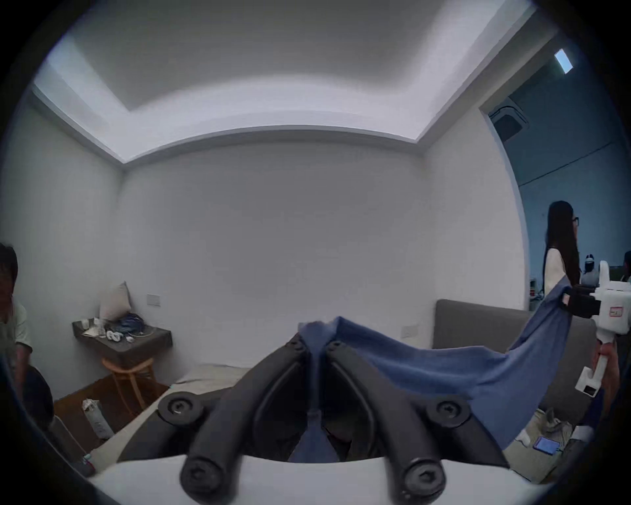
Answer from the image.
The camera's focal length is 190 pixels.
Looking through the camera, the spot at (x=206, y=181) is about 1.34 metres away.
Between the spot at (x=266, y=134) and the spot at (x=203, y=372), the lens is nearest to the spot at (x=203, y=372).
The spot at (x=210, y=132) is at a depth of 1.26 metres.
The depth at the spot at (x=336, y=291) is 1.34 metres.
distance from the spot at (x=336, y=291) to the spot at (x=210, y=132) is roughly 1.73 metres
The actual distance between the spot at (x=206, y=181) and the spot at (x=203, y=372) is close to 1.53 metres.
From the lens, the spot at (x=333, y=136) is about 1.39 metres away.
